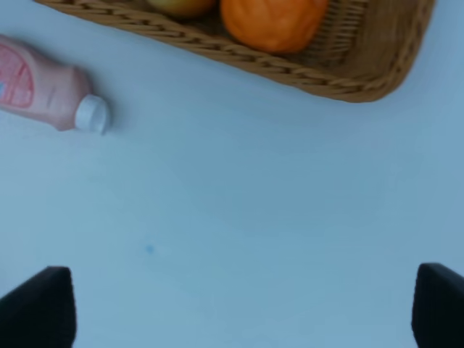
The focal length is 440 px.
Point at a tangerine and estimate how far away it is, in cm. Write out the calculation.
Location: (272, 22)
Edge pixels: (225, 27), (318, 27)
Span in pixels = 318 − 225 = 93 px
True span ≈ 6.2 cm
Distance from the camera = focal length × true span ÷ span in pixels = 440 × 6.2 ÷ 93 = 29.3 cm
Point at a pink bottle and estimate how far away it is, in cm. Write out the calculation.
Location: (43, 95)
Edge pixels: (40, 121), (61, 63)
Span in pixels = √((61 − 40)² + (121 − 63)²) = 62 px
True span ≈ 4.9 cm
Distance from the camera = focal length × true span ÷ span in pixels = 440 × 4.9 ÷ 62 = 34.8 cm
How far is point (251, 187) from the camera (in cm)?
36.3
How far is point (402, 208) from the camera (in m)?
0.364
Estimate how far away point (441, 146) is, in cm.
36.4
